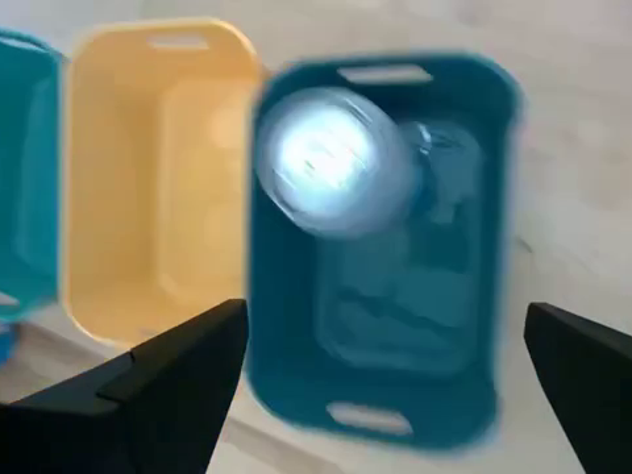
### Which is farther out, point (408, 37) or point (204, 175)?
point (204, 175)

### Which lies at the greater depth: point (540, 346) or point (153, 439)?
point (540, 346)

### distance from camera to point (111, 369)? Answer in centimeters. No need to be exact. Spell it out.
seven centimetres

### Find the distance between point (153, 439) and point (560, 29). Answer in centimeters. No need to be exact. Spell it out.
thirty centimetres

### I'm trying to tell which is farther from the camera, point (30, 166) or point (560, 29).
point (30, 166)

